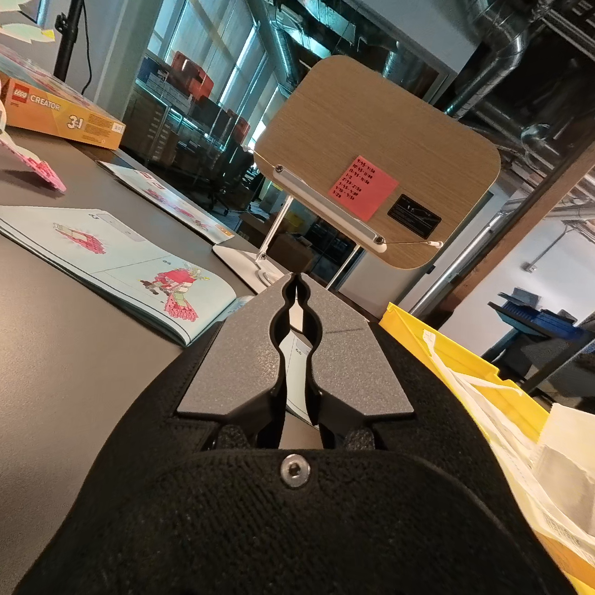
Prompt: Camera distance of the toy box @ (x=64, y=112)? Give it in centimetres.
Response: 39.8 centimetres

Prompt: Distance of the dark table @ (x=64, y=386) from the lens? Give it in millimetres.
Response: 133 millimetres

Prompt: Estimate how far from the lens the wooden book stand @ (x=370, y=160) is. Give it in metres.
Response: 0.389 metres

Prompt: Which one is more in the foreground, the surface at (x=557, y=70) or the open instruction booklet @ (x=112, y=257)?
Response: The open instruction booklet @ (x=112, y=257)

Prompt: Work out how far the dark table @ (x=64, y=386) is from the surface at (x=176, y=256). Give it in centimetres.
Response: 21.0 centimetres

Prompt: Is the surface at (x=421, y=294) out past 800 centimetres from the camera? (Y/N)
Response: N

